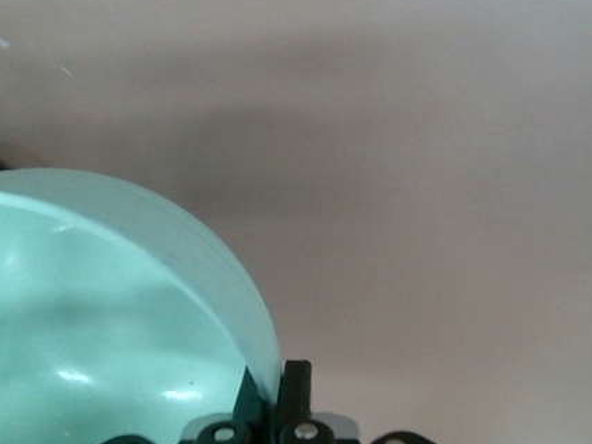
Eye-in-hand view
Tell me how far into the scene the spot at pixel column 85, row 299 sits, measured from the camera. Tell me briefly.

Its depth is about 20.8 centimetres.

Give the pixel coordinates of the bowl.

column 31, row 344

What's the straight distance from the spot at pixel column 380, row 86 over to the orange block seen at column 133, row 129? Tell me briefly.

I can't find the orange block in this picture.

